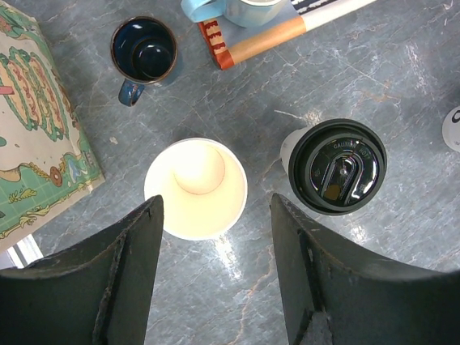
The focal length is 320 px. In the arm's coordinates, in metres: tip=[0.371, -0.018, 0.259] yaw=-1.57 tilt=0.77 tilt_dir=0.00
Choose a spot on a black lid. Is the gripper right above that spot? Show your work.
Black lid: at (338, 159)
Where the gripper would land: (218, 154)
Offset right in the image: about 0.106 m
Offset up in the image: about 0.004 m
Image right, in the arm's axes = (cos(yaw), sin(yaw)) = (cos(-1.57), sin(-1.57)) = (0.001, -1.000)
Image up, in the arm's axes = (-sin(yaw), cos(yaw)) = (1.000, 0.001)
Move = offset right * image right + offset up * image up = 0.106 * (0.001, -1.000) + 0.004 * (1.000, 0.001) = (0.004, -0.106) m
New position = tip + move = (0.371, -0.018) + (0.004, -0.106) = (0.375, -0.124) m
Length of the move = sqrt(0.004^2 + (-0.106)^2) = 0.106 m
Lined up (within 0.02 m)? 0.106 >= 0.02, so no
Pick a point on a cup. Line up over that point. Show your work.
Cup: at (249, 6)
Where the gripper would land: (218, 154)
Offset right in the image: about 0.027 m
Offset up in the image: about 0.136 m
Image right, in the arm's axes = (cos(yaw), sin(yaw)) = (cos(-1.57), sin(-1.57)) = (0.001, -1.000)
Image up, in the arm's axes = (-sin(yaw), cos(yaw)) = (1.000, 0.001)
Move = offset right * image right + offset up * image up = 0.027 * (0.001, -1.000) + 0.136 * (1.000, 0.001) = (0.136, -0.027) m
New position = tip + move = (0.371, -0.018) + (0.136, -0.027) = (0.507, -0.045) m
Length of the move = sqrt(0.136^2 + (-0.027)^2) = 0.139 m
Lined up before the move (within 0.02 m)? 0.139 >= 0.02, so no
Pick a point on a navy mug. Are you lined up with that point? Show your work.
Navy mug: at (144, 45)
Where the gripper would land: (218, 154)
Offset right in the image: about -0.083 m
Offset up in the image: about 0.123 m
Image right, in the arm's axes = (cos(yaw), sin(yaw)) = (cos(-1.57), sin(-1.57)) = (0.001, -1.000)
Image up, in the arm's axes = (-sin(yaw), cos(yaw)) = (1.000, 0.001)
Move = offset right * image right + offset up * image up = -0.083 * (0.001, -1.000) + 0.123 * (1.000, 0.001) = (0.123, 0.083) m
New position = tip + move = (0.371, -0.018) + (0.123, 0.083) = (0.494, 0.065) m
Length of the move = sqrt(0.123^2 + 0.083^2) = 0.148 m
Lined up (within 0.02 m)? 0.148 >= 0.02, so no
